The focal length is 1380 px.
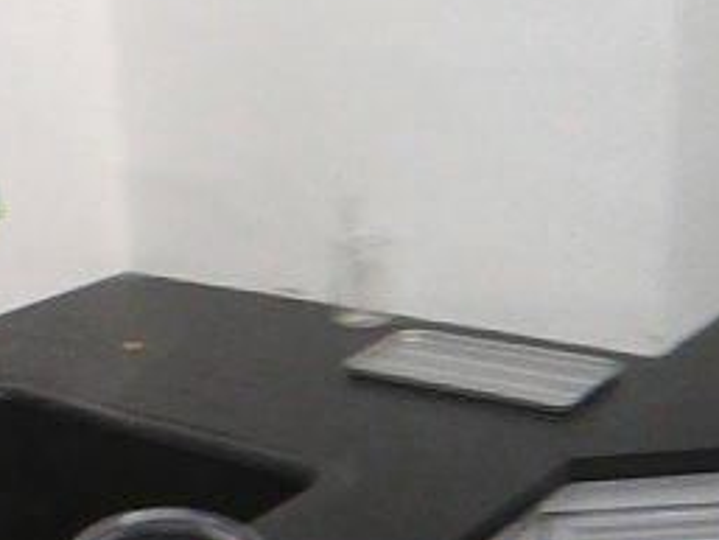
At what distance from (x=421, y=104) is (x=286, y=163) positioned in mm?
192

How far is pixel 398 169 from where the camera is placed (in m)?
1.544

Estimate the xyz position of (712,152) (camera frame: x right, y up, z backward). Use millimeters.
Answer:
(352, 117, -1487)

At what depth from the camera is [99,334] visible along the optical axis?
151.1 centimetres

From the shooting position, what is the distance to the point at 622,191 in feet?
4.646

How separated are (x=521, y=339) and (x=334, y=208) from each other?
10.56 inches

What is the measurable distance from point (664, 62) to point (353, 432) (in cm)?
46.2

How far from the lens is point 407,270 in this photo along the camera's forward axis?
1568 millimetres

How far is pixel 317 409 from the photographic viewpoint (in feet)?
4.195

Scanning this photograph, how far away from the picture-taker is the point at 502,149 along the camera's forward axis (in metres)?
1.475

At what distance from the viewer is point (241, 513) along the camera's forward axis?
1183mm

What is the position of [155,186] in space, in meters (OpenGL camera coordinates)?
(-0.257, 0.107, -1.740)

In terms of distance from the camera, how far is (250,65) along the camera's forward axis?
1.619 meters

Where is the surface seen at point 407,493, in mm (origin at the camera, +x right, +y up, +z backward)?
(37, -177, -1098)

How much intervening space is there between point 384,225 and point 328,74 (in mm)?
179

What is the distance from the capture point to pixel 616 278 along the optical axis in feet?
4.728

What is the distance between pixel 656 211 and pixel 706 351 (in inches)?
6.33

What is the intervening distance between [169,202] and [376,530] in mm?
796
